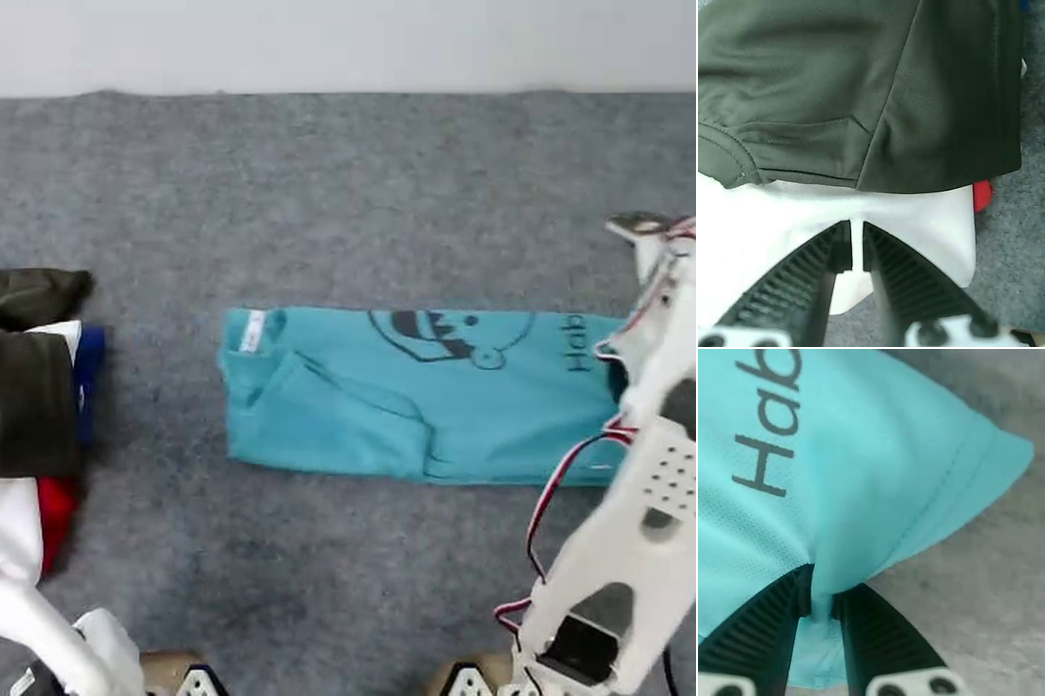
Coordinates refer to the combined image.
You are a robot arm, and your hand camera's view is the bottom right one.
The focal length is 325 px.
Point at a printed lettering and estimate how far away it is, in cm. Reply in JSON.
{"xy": [771, 425], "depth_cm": 11.1}
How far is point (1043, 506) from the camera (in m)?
0.115
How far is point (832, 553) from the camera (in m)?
0.128
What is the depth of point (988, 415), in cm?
10.1
